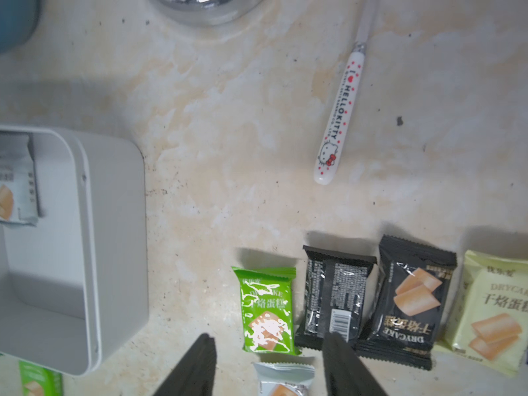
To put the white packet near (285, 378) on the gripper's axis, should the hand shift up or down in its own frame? down
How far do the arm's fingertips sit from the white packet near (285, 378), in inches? 5.2 inches
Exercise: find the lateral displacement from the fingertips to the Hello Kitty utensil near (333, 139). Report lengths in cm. 4.2 centimeters to the right
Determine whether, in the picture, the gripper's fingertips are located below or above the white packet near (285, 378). above
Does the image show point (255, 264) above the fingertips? yes
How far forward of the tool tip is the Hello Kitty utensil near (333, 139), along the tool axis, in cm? 9.4 centimeters
